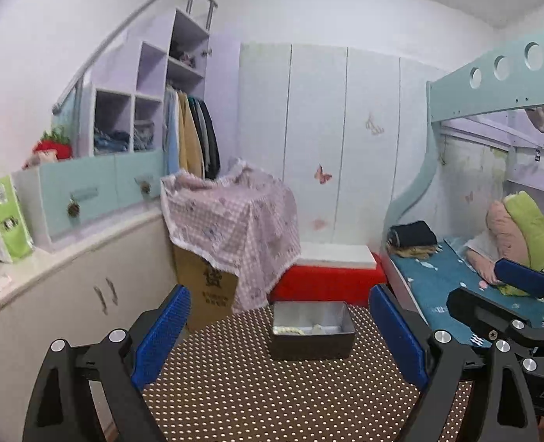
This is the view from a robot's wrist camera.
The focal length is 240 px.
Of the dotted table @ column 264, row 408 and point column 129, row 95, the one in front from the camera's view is the dotted table @ column 264, row 408.
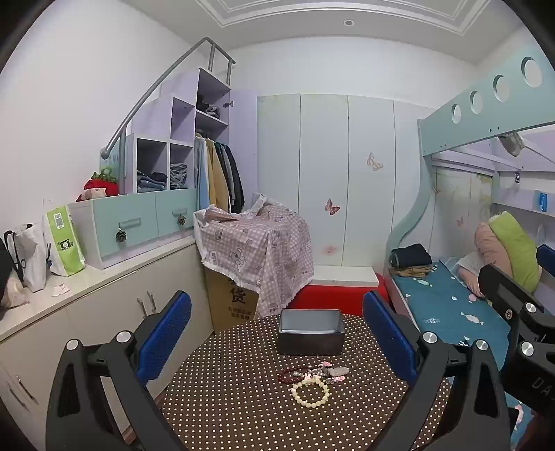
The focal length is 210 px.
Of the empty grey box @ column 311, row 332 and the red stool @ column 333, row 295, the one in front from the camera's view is the empty grey box.
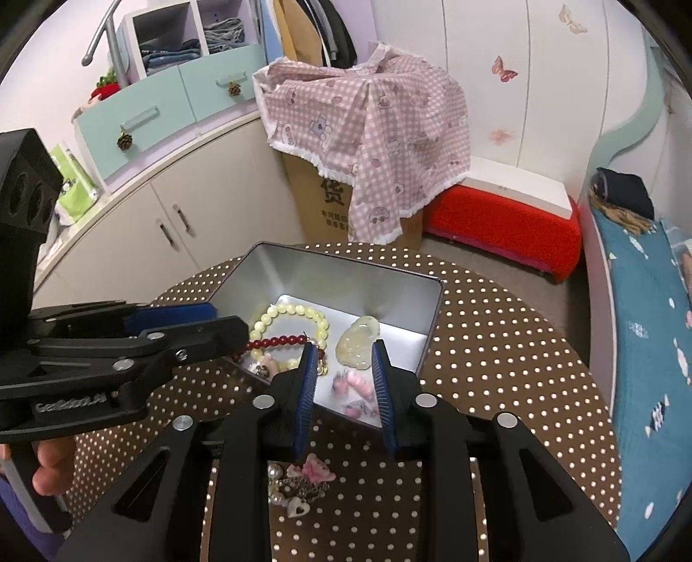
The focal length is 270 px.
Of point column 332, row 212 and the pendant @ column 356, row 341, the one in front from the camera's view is the pendant @ column 356, row 341.
